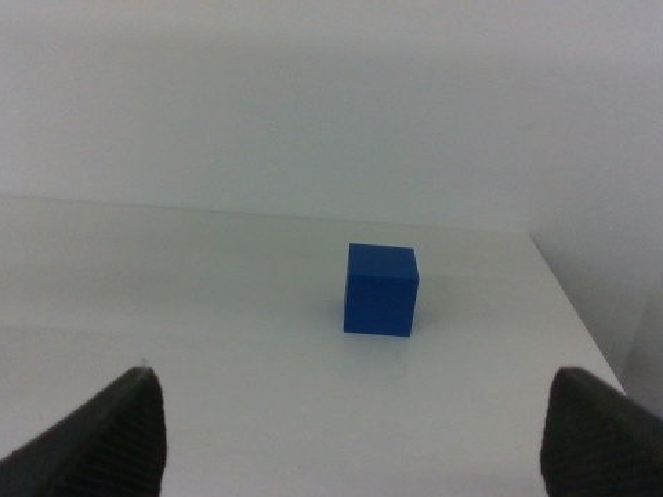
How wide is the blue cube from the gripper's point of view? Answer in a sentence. A grasp on the blue cube requires a jaw opening of about 0.050 m.
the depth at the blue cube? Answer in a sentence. The range from the camera to the blue cube is 0.441 m.
